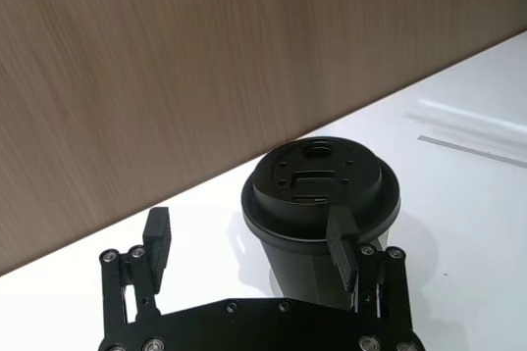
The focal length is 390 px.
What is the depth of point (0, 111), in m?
0.305
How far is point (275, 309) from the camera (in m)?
0.119
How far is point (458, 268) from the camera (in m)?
0.260
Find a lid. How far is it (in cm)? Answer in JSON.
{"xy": [307, 175], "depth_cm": 21.1}
